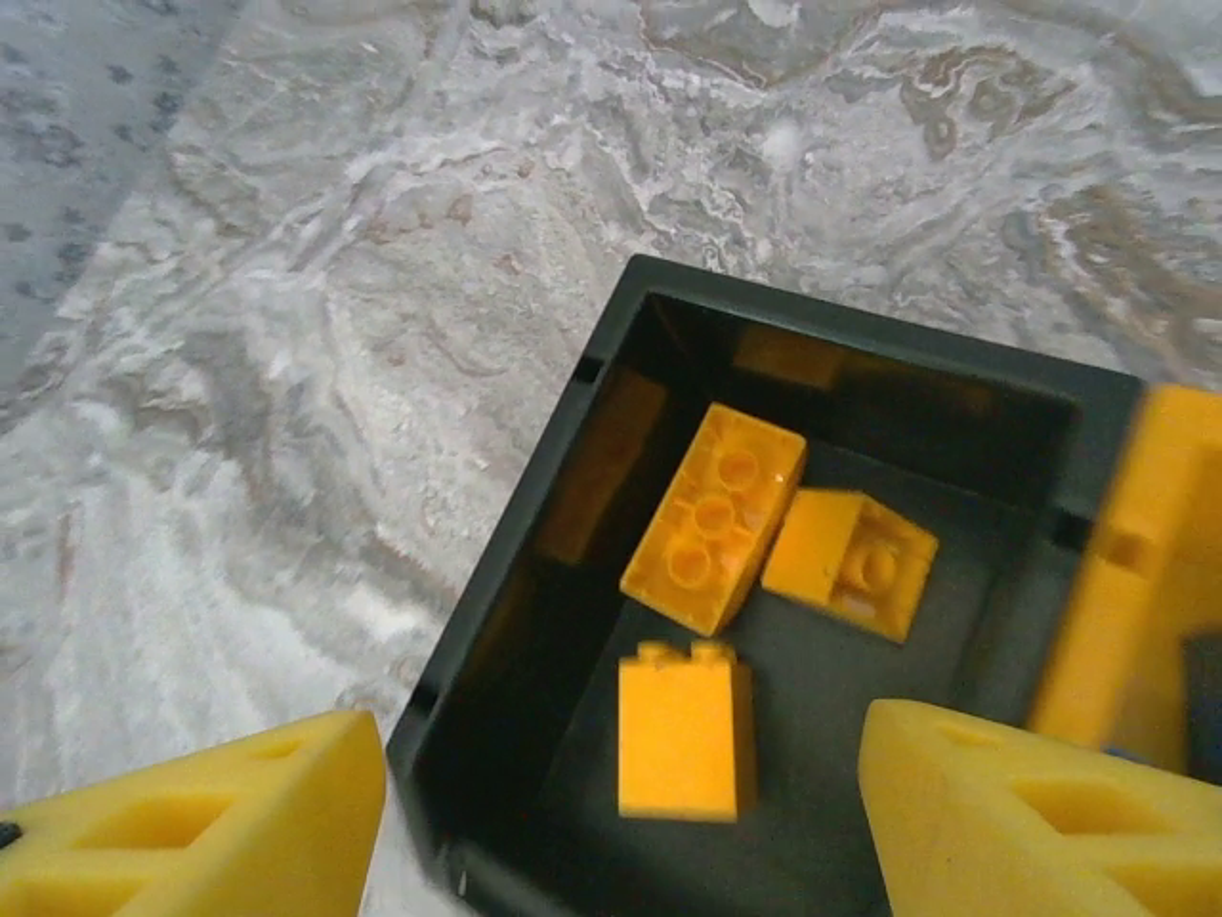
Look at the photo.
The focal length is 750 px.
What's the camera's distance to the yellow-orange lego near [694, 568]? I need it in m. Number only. 0.221
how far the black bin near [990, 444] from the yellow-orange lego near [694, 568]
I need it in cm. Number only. 8.7
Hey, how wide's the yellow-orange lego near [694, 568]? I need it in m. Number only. 0.034
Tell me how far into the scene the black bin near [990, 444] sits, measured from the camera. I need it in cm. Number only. 18.3
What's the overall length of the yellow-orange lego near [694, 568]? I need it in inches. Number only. 2.5
